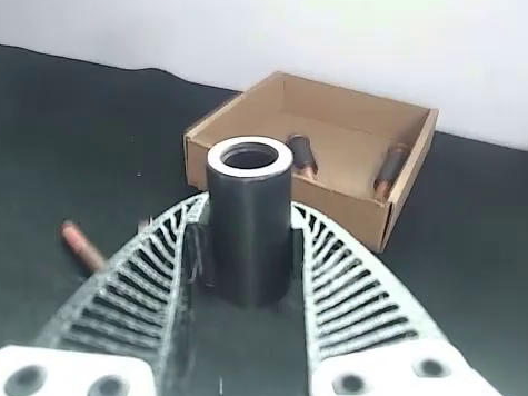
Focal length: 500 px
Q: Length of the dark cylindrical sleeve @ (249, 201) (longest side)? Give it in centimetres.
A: About 4.2 cm
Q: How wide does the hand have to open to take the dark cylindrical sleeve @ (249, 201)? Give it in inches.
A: About 0.8 in
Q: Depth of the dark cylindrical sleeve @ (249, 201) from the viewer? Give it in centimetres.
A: About 11.3 cm
